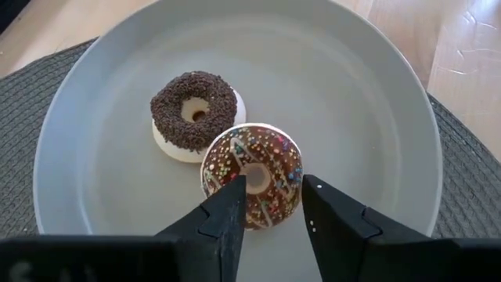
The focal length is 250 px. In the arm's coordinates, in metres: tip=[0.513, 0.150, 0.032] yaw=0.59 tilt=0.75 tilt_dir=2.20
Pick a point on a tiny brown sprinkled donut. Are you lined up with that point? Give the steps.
Tiny brown sprinkled donut: at (252, 176)
Going straight down, the gripper lands at: (275, 189)
Offset right in the image ≈ -0.010 m
Offset up in the image ≈ 0.005 m
Image right, in the arm's axes = (cos(yaw), sin(yaw)) = (cos(0.59), sin(0.59)) = (0.831, 0.556)
Image up, in the arm's axes = (-sin(yaw), cos(yaw)) = (-0.556, 0.831)
Move = offset right · image right + offset up · image up = -0.010 · (0.831, 0.556) + 0.005 · (-0.556, 0.831) = (-0.011, -0.001) m
Goal = tip + move = (0.513, 0.150) + (-0.011, -0.001) = (0.502, 0.149) m
Length of the move = √((-0.011)² + (-0.001)²) = 0.011 m
Lined up (within 0.02 m)? 0.011 < 0.02, so yes
